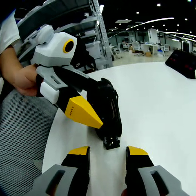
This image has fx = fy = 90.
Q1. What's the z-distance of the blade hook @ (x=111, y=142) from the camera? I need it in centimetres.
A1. 12.9 cm

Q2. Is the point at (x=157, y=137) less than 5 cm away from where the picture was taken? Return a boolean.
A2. false

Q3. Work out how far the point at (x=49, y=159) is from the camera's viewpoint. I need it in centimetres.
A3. 13.1 cm

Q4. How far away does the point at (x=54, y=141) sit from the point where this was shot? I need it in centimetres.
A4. 17.0 cm

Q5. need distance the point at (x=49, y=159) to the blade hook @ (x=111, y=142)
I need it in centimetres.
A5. 14.3 cm

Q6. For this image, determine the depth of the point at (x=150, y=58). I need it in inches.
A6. 114.3 in

